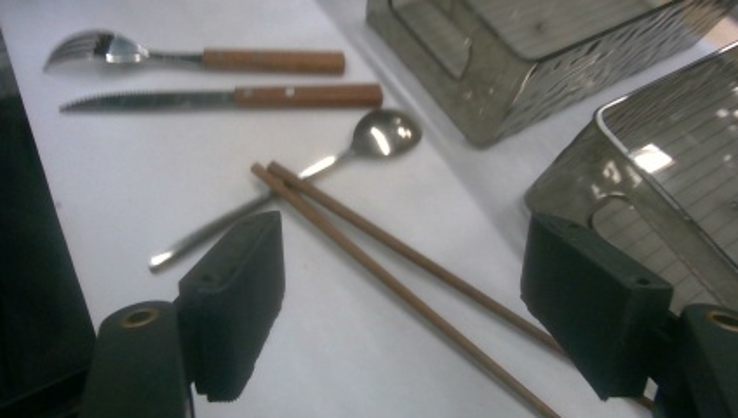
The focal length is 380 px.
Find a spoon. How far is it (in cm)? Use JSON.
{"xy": [389, 133], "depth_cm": 25.2}
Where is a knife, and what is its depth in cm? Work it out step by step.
Location: (340, 94)
Edge pixels: (77, 100), (381, 95)
Apparent size = sqrt((381 - 77)**2 + (100 - 95)**2) = 304 px
True size ~ 19.8 cm
Distance from the camera = focal length * true size / apparent size = 380 * 19.8 / 304 = 24.8 cm
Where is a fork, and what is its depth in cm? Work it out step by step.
Location: (103, 46)
Edge pixels: (55, 49), (342, 53)
Apparent size = sqrt((342 - 55)**2 + (53 - 49)**2) = 287 px
True size ~ 19.1 cm
Distance from the camera = focal length * true size / apparent size = 380 * 19.1 / 287 = 25.3 cm
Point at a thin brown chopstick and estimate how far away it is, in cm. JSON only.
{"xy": [277, 169], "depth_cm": 22.2}
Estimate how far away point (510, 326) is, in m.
0.20
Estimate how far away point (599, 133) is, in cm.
17.1
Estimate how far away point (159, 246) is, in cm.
20.5
